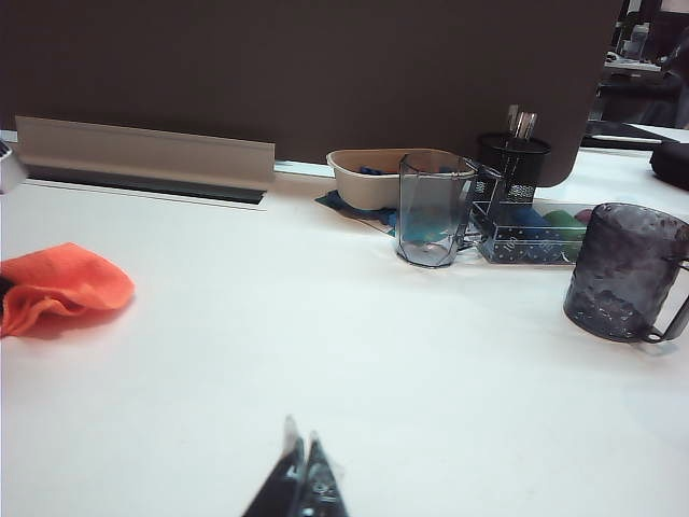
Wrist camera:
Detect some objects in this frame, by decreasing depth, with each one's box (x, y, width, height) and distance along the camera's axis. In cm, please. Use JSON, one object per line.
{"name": "dark blue cloth", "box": [315, 191, 81, 44], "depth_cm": 63.2}
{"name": "black mesh pen holder", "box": [476, 132, 75, 73], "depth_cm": 58.1}
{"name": "beige plastic basket", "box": [326, 149, 102, 61], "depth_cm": 57.3}
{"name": "clear plastic tray", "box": [472, 200, 121, 64], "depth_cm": 51.3}
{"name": "clear glass mug", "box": [395, 150, 107, 118], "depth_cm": 46.8}
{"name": "dark gray plastic mug", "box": [564, 204, 125, 139], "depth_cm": 38.2}

